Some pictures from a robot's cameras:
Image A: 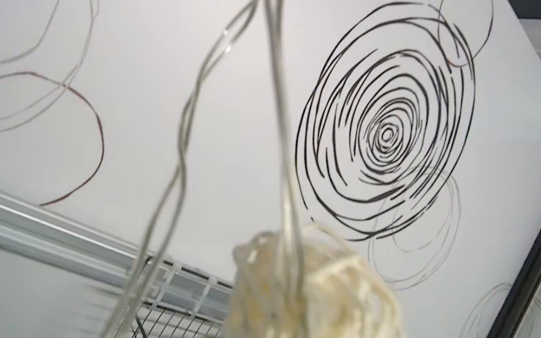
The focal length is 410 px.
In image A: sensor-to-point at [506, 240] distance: 0.835 m
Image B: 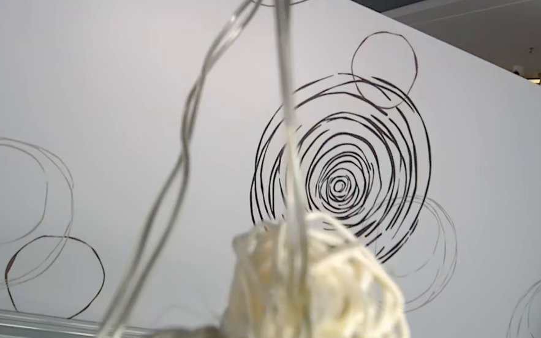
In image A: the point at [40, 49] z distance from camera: 0.316 m
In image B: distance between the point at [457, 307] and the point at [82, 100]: 0.714 m
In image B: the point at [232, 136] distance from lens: 0.596 m
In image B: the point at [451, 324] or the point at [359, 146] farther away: the point at [451, 324]
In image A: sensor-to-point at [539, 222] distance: 0.887 m
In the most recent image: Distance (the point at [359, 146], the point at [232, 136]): 0.213 m
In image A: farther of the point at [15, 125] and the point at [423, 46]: the point at [423, 46]
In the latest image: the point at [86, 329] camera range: 0.553 m
